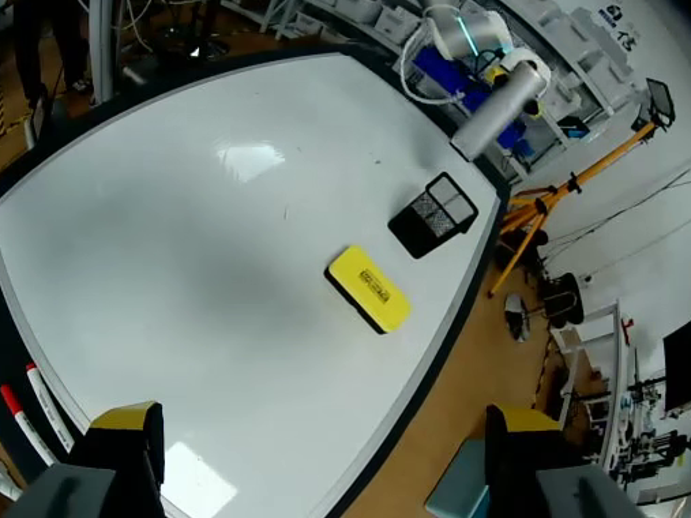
Compute the real length of the yellow eraser seen at (352, 271).
1. 6.6 centimeters 2. 10.8 centimeters
2
